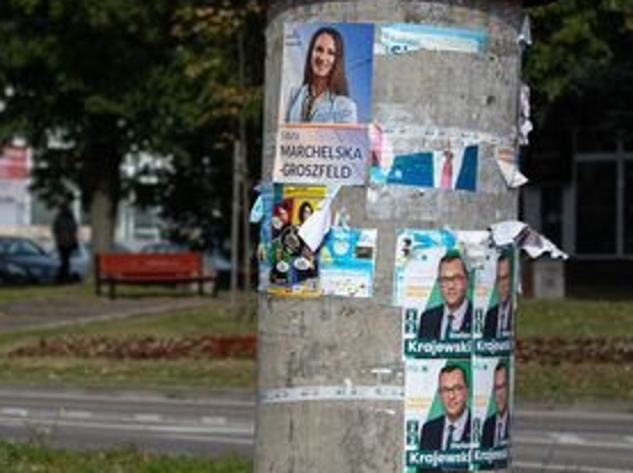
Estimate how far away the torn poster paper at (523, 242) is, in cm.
1025.0
